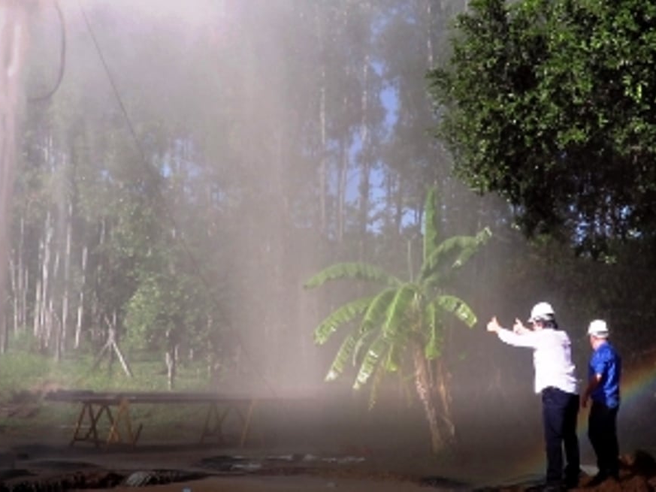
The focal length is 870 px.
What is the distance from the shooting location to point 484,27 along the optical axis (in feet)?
39.1

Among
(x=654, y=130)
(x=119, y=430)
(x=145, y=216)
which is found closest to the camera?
(x=654, y=130)

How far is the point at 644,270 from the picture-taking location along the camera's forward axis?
16.7 m

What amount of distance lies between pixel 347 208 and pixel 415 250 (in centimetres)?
713

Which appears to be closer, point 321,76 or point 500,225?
point 500,225

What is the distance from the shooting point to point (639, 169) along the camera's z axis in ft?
38.1

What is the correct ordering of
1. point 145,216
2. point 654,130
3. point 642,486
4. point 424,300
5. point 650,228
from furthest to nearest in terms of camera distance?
point 145,216
point 424,300
point 650,228
point 654,130
point 642,486

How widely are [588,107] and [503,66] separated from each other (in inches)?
66.1

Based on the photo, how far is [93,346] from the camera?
43.0 m

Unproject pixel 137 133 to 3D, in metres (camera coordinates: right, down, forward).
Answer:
(-9.04, -5.34, 41.33)

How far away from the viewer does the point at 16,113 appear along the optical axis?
68.8 ft

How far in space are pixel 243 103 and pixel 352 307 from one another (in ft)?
85.9

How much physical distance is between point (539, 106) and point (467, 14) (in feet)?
6.36

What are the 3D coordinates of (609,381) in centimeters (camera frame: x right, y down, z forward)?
(263, 127, 805)

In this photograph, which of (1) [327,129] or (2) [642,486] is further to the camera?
(1) [327,129]

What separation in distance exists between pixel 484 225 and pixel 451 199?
3.33 metres

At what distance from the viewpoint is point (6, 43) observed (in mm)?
20805

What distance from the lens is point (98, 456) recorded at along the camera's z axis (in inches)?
657

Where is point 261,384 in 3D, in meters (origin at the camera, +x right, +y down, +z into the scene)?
(-2.80, 5.79, 36.36)

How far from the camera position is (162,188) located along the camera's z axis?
138 feet

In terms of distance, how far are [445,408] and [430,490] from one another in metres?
6.47

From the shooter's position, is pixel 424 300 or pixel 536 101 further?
pixel 424 300

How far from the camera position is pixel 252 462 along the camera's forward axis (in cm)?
1573
